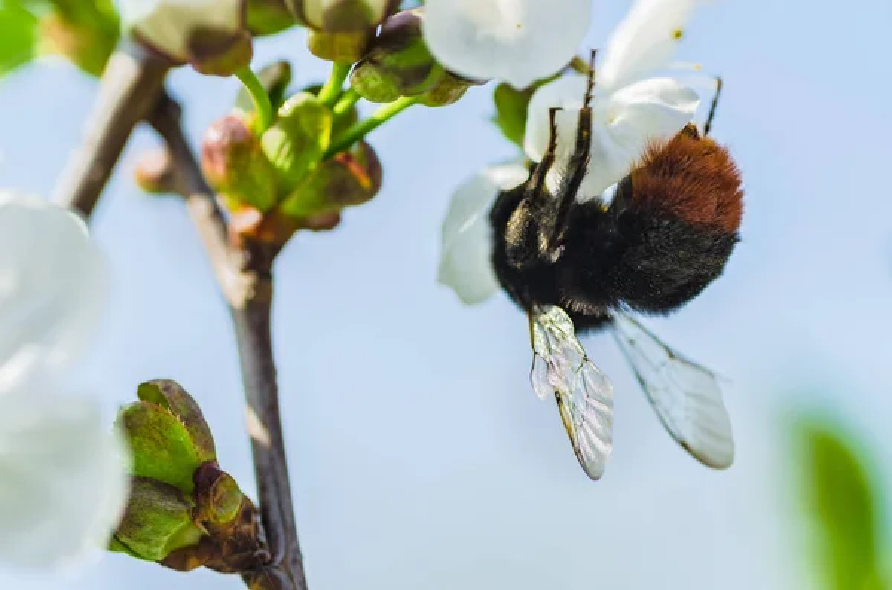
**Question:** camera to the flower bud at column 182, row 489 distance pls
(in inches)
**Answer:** ~6 inches

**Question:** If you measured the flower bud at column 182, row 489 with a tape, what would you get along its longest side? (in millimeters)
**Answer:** ~15 millimeters

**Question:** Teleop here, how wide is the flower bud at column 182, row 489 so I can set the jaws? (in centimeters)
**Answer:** ~1 centimeter

